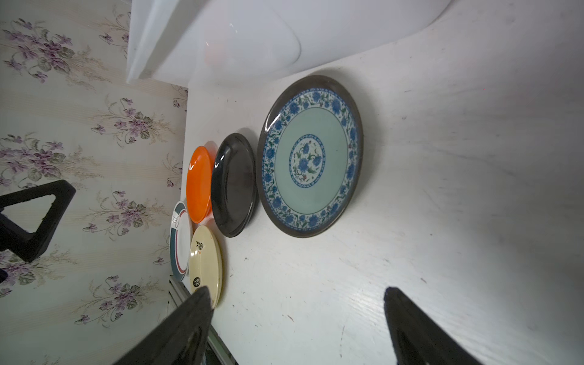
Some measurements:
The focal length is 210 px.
Operator: Gripper-frame vertical error to the floral plate at pixel (x=309, y=158)? A rough figure will do. Tell me briefly.
Robot: 1 cm up.
Operator: Which way to the floral plate at pixel (x=309, y=158) from the tool tip, left or right? Answer in a sentence.
Robot: For the floral plate at pixel (x=309, y=158), it's right.
Operator: how much further does the gripper need to advance to be level with the floral plate at pixel (x=309, y=158)
A rough figure will do. Tell me briefly.
Robot: Close to 14 cm.
